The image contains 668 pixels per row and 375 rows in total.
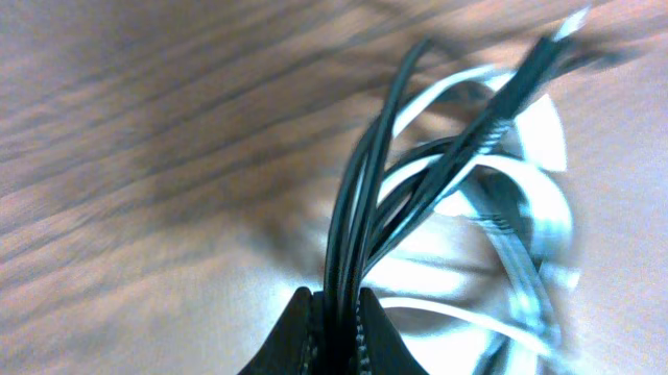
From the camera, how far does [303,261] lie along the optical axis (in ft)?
0.456

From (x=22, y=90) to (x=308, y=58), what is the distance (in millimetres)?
103

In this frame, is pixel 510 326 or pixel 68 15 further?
pixel 510 326

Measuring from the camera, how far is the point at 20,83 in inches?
4.72

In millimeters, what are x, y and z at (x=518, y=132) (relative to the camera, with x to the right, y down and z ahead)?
(74, -22, 137)

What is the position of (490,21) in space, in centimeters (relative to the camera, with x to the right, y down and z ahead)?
(6.1, -6.7, 13.4)

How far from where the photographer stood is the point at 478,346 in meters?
0.150

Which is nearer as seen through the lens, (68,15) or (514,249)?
(68,15)

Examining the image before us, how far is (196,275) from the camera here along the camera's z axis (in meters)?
0.135

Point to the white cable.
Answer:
(539, 185)

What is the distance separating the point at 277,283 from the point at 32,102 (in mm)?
112

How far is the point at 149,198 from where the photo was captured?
129 millimetres

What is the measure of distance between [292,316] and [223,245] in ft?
0.228

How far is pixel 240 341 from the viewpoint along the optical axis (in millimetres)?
140

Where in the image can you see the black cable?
[350,218]

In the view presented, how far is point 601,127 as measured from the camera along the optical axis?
5.69 inches

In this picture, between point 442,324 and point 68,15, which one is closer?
point 68,15

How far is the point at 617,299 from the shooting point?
6.15 inches

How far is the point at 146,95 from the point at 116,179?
34 millimetres
